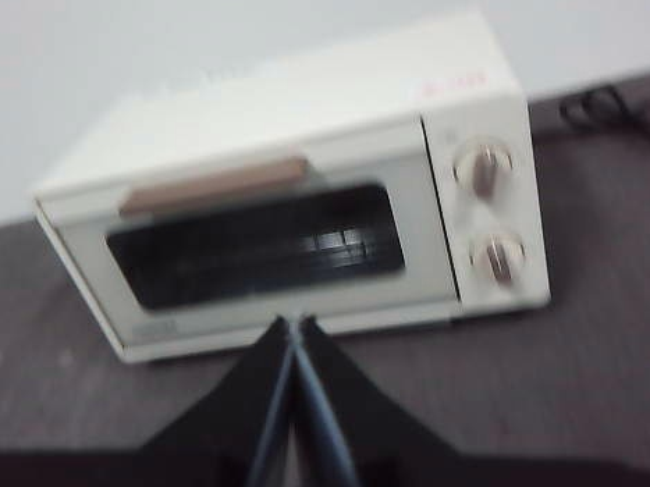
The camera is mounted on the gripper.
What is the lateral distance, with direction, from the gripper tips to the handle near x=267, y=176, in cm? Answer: Left by 2.0 centimeters.
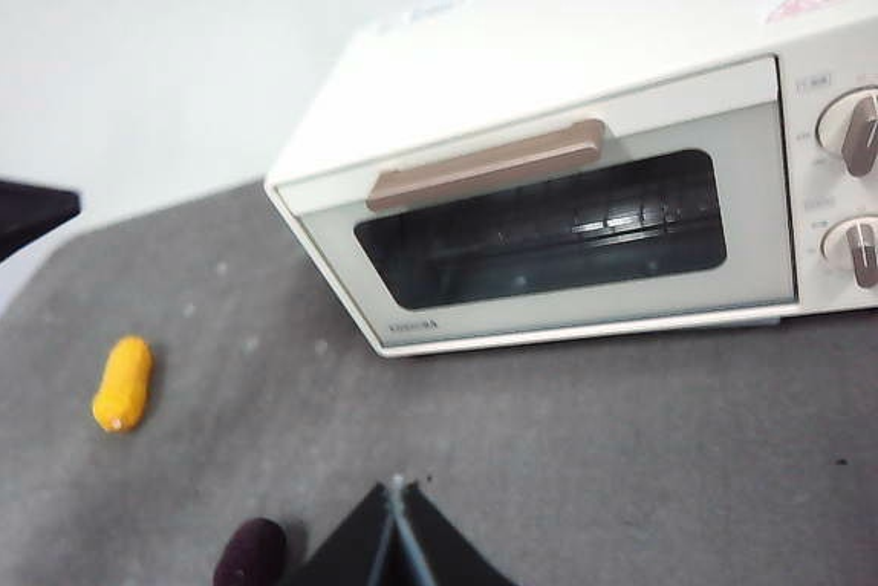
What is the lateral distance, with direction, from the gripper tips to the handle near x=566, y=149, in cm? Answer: Right by 8.4 centimeters.
